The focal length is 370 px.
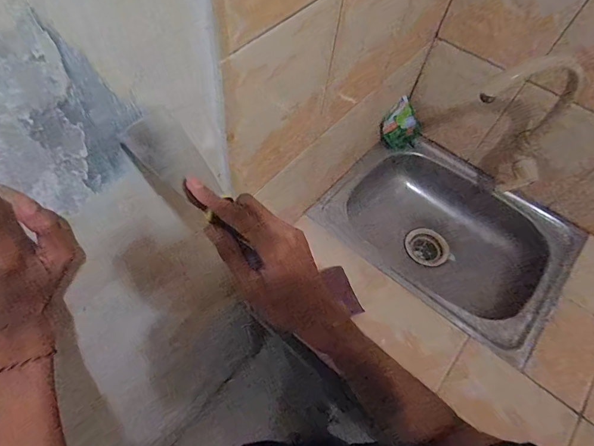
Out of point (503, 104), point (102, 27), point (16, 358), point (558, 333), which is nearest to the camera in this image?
point (102, 27)

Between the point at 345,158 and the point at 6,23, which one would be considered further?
the point at 345,158

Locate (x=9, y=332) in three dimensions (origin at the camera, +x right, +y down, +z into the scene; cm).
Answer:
(-23.0, 8.8, 27.6)

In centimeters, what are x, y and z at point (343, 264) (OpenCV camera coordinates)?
(9.2, 8.6, 76.5)

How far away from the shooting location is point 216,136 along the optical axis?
1.317 ft

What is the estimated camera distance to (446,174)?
37.72 inches

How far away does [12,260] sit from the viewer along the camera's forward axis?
0.24 metres

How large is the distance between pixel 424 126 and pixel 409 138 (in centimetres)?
4.5

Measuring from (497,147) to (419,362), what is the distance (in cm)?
52.4

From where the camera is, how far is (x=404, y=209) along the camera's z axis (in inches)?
38.62

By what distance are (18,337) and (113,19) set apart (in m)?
0.25

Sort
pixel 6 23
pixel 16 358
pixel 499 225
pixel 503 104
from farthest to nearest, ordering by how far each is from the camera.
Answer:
pixel 499 225
pixel 503 104
pixel 16 358
pixel 6 23

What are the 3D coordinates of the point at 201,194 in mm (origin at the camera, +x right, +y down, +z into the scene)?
(-81, -24, 305)

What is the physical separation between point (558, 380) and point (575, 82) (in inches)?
20.51

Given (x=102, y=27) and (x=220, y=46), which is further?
(x=220, y=46)

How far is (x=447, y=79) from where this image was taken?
2.783 feet

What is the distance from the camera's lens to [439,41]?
2.636 ft

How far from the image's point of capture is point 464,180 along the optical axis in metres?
0.94

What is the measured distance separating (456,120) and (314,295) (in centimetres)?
73.1

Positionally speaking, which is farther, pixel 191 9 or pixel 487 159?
pixel 487 159

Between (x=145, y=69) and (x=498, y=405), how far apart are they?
72.2 centimetres

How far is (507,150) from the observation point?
2.866 feet

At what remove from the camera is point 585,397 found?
2.149 ft
